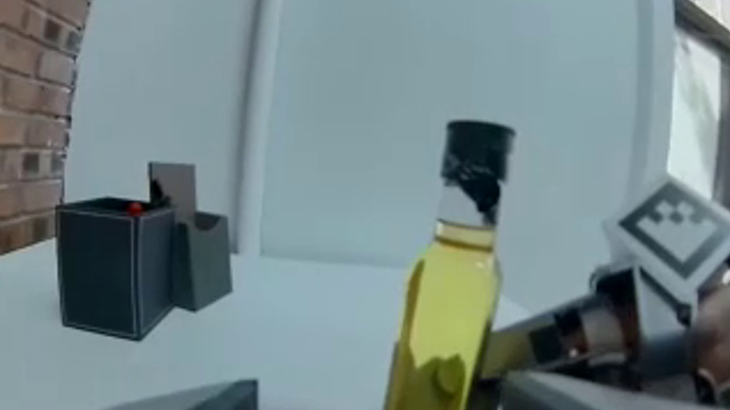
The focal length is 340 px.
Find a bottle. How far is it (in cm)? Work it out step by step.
Location: (457, 275)
Endpoints: (405, 304), (490, 326)
Apparent size = sqrt((490 - 405)^2 + (326 - 304)^2) = 88 px
Physical size: about 4.0 cm
Distance from the camera = focal length * physical size / apparent size = 340 * 4.0 / 88 = 15.5 cm
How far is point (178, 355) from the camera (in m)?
0.27
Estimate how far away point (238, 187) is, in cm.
59.8
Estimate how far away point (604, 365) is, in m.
0.17
